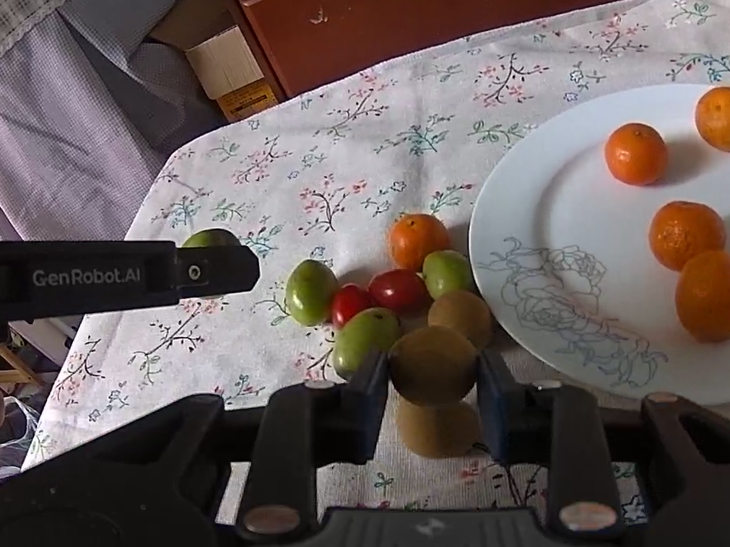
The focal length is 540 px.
> If the photo is rotated 90 degrees clockwise, which ends up farther right: the orange at (417, 241) or the brown kiwi?
the orange
> Scanning the photo bottom row first and moving up, which gets encountered later, the brown kiwi or the orange at (417, 241)?
the orange
